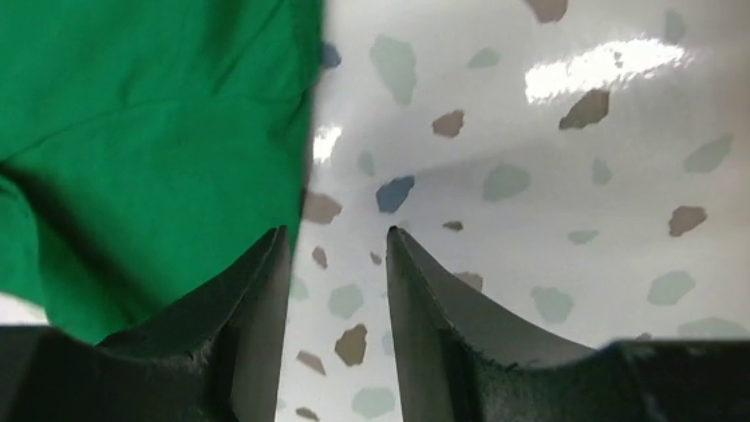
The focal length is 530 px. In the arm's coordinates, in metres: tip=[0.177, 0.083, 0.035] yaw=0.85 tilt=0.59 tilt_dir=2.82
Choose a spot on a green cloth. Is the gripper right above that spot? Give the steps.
Green cloth: pixel (111, 6)
Spot straight below the gripper: (359, 204)
Gap right in the picture: about -0.080 m
Gap up in the picture: about 0.063 m
Picture right, in the arm's axes = (cos(yaw), sin(yaw)) = (cos(0.85), sin(0.85)) = (0.660, 0.751)
Picture up, in the arm's axes = (-sin(yaw), cos(yaw)) = (-0.751, 0.660)
Move = gap right * picture right + gap up * picture up = -0.080 * (0.660, 0.751) + 0.063 * (-0.751, 0.660) = (-0.100, -0.019) m
Target = tip + move = (0.177, 0.083) + (-0.100, -0.019) = (0.077, 0.064) m
Length of the move = sqrt((-0.100)^2 + (-0.019)^2) = 0.102 m
Lined up (within 0.02 m)? 0.102 >= 0.02, so no
